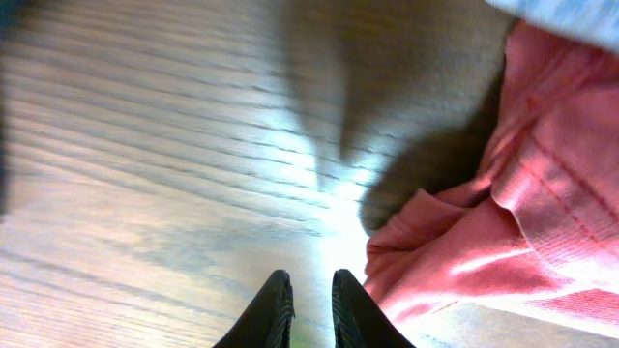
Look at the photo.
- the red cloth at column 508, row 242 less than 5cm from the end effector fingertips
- No
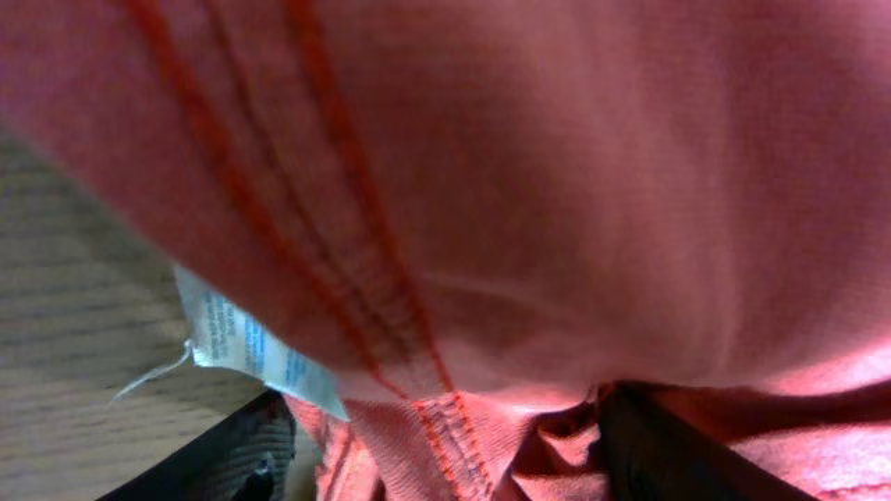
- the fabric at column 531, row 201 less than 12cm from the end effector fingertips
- Yes
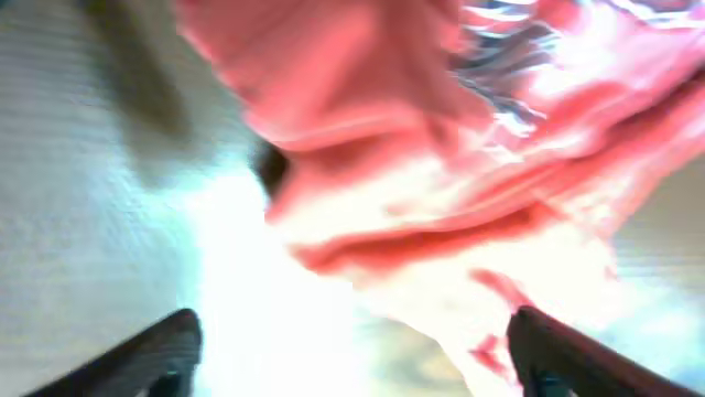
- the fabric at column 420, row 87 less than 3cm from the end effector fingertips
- No
